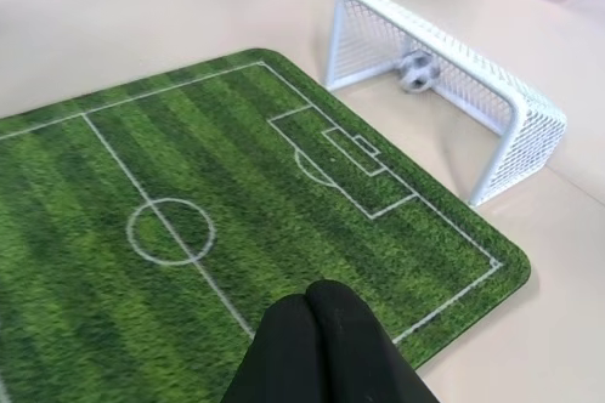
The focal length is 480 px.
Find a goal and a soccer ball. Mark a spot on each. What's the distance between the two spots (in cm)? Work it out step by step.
Goal: pixel (450, 86), depth ≈ 28.7 cm
Soccer ball: pixel (417, 69), depth ≈ 27.6 cm
Gap in the image plane ≈ 2.3 cm
Depth gap = 28.7 − 27.6 = 1.1 cm
Straight-line distance = √(gap in the image plane² + depth gap²) = √(2.3² + 1.1²) = 2.5 cm
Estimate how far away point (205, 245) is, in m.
0.20
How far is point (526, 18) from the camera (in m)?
0.37
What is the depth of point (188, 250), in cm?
19.4
